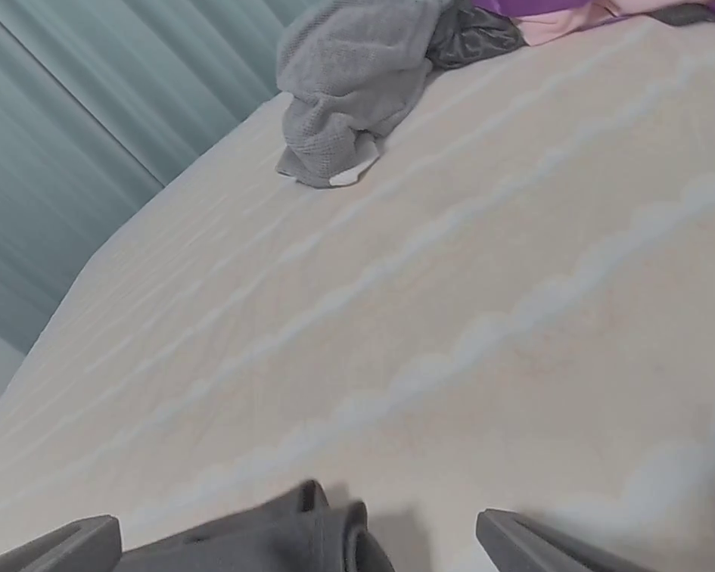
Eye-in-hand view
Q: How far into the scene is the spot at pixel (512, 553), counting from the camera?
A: 7.4 centimeters.
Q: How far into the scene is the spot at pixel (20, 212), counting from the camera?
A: 142.7 centimeters.
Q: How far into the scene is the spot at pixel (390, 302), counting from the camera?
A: 19.0 centimeters.
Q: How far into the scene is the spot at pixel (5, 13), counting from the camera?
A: 96.0 centimeters.
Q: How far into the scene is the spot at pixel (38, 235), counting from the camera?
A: 151.4 centimeters.
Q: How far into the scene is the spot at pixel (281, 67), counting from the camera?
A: 37.9 centimeters.
